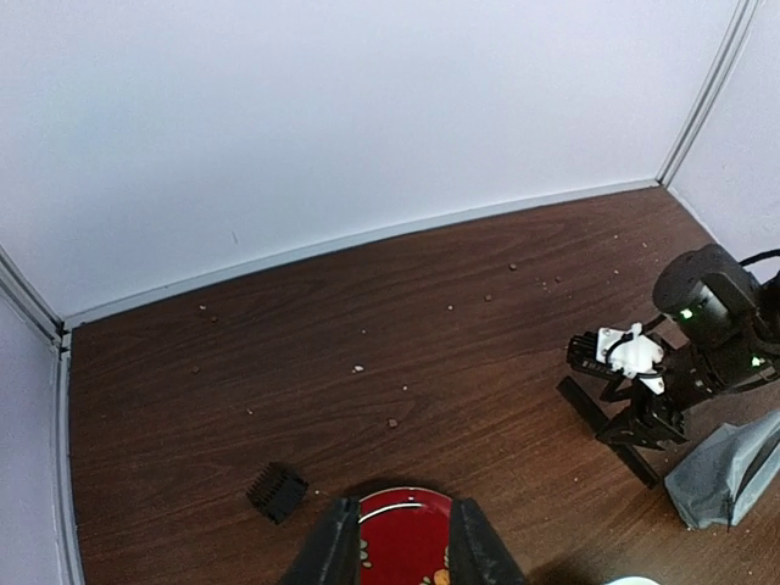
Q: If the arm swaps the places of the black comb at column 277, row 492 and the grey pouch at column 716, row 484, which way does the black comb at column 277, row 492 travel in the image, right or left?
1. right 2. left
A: 1. right
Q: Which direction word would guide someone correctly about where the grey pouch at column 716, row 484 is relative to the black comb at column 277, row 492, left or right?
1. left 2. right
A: 2. right
